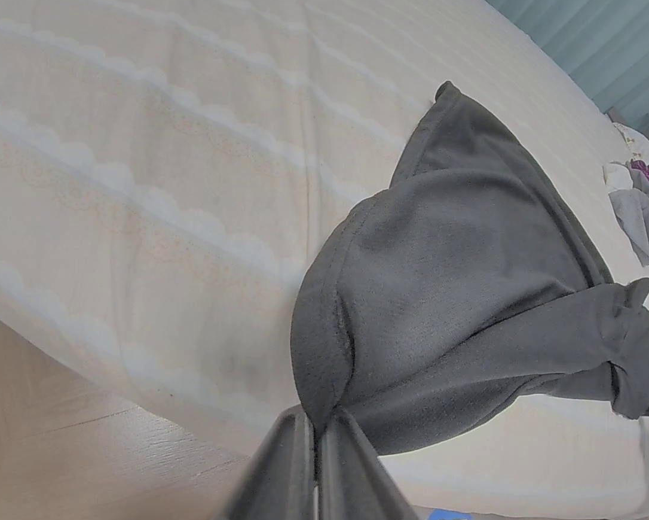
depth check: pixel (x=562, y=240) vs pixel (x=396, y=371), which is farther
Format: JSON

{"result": "pixel (x=562, y=240)"}

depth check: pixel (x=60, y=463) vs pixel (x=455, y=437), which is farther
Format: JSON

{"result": "pixel (x=60, y=463)"}

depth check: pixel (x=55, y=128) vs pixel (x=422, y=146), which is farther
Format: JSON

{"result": "pixel (x=422, y=146)"}

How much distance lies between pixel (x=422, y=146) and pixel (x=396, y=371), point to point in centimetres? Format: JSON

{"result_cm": 18.6}

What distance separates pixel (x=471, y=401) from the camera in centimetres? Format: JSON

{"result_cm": 17.3}

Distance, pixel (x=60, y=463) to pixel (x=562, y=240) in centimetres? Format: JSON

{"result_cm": 77.8}

